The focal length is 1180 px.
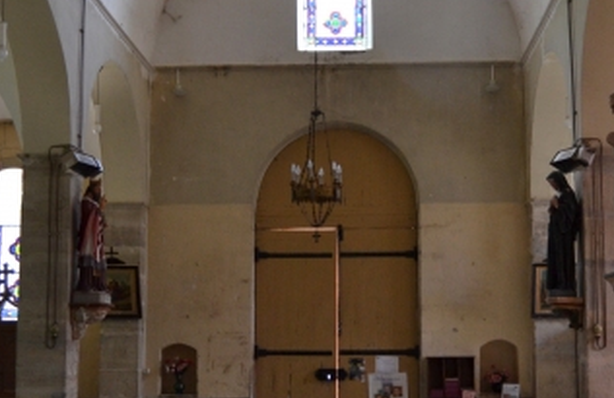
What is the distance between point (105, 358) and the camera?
55.0 ft

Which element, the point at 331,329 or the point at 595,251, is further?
the point at 331,329

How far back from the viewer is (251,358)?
1751 cm

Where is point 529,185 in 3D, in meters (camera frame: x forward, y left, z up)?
(17.24, -3.22, 0.20)

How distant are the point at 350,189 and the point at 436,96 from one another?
6.30 feet

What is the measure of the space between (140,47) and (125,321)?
3.97 meters

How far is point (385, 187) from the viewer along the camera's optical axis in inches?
717

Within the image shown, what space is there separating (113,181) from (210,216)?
5.09 feet

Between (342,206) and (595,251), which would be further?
(342,206)

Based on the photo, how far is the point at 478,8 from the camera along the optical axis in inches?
709

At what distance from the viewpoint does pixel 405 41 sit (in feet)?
59.0

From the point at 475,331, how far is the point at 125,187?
5.54 meters

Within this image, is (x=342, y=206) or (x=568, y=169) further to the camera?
(x=342, y=206)

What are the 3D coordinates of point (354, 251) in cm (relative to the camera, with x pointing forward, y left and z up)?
(1813, -73, -80)

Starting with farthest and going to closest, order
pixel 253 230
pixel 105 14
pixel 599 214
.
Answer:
pixel 253 230 > pixel 105 14 > pixel 599 214

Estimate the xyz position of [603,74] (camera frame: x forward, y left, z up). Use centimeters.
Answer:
(1275, -317, 133)

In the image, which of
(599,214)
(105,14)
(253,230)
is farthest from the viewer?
(253,230)

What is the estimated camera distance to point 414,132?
17.9 meters

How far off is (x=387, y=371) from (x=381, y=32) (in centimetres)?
514

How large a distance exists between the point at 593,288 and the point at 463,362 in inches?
191

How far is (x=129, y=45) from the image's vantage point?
649 inches

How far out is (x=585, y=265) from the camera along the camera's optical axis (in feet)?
42.0

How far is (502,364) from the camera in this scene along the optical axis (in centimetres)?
1741
